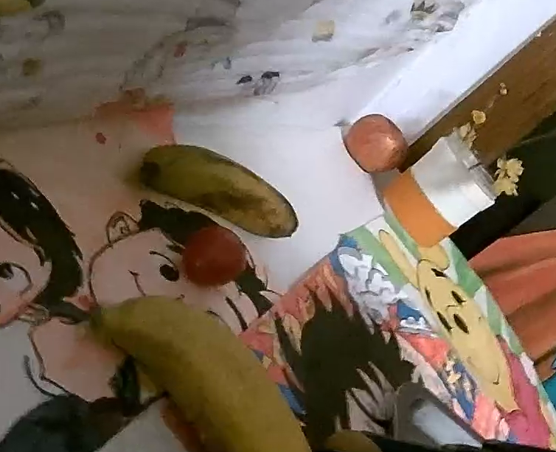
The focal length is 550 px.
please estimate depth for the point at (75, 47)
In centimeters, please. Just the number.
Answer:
17
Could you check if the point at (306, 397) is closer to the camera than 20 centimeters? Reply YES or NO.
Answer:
NO
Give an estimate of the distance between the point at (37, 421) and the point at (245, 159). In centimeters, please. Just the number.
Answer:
26
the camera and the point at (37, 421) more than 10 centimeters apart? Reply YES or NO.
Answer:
YES
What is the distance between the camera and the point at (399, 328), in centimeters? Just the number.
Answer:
39
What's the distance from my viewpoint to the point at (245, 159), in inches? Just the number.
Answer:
15
